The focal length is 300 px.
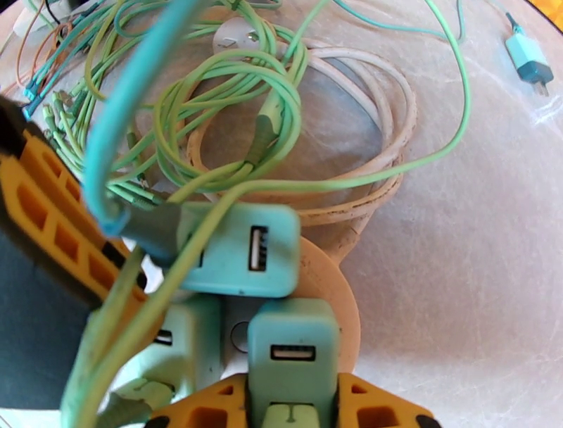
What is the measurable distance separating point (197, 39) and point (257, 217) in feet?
0.471

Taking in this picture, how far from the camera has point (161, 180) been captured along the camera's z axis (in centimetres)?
14.3

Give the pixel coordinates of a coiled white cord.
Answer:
(380, 105)

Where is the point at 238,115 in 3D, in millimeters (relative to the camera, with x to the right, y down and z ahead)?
(-29, -61, 149)

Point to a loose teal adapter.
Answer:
(528, 60)

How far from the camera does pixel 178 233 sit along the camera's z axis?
0.071 m

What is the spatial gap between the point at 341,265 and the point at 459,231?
0.244ft

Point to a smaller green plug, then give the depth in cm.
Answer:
[292, 337], 7.5 cm

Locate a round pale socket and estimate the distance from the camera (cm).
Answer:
(327, 288), 10.6 cm

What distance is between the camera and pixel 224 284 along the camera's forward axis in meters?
0.080

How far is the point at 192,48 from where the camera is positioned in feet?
0.488

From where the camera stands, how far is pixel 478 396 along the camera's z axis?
15.4cm

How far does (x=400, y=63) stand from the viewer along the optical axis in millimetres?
152

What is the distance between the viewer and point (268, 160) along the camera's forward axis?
0.137m

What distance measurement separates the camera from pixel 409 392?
150 millimetres

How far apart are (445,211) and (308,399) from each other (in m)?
0.128

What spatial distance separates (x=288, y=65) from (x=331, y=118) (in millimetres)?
39

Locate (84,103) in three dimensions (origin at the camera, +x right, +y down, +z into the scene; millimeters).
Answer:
(-134, -81, 138)

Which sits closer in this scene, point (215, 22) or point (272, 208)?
point (272, 208)
